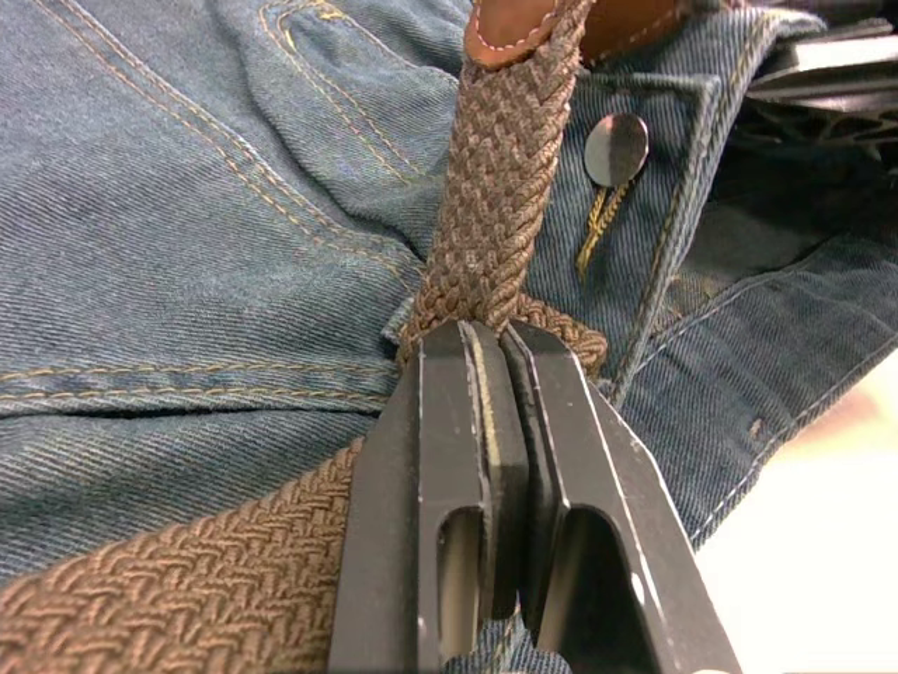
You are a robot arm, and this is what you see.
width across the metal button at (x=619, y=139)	1.2 cm.
